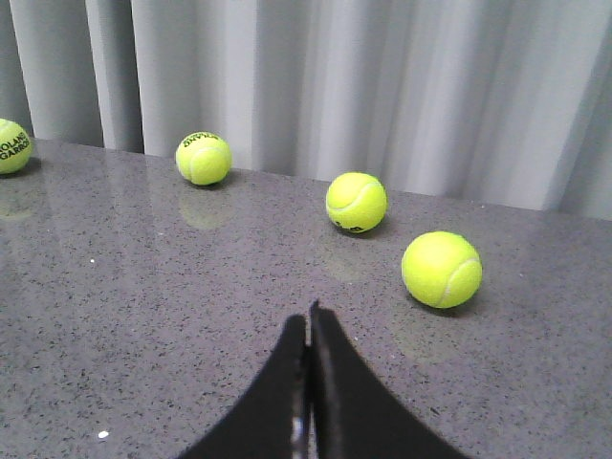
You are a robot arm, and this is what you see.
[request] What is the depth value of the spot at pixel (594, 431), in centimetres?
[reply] 31.9 centimetres
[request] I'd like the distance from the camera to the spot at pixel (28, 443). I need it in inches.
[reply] 11.0 inches
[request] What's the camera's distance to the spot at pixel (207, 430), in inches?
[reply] 11.7 inches
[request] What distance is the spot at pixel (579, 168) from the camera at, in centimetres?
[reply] 62.0 centimetres
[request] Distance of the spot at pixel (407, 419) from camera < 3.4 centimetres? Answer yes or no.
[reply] no
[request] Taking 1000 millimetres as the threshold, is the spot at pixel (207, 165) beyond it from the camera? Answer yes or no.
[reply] no
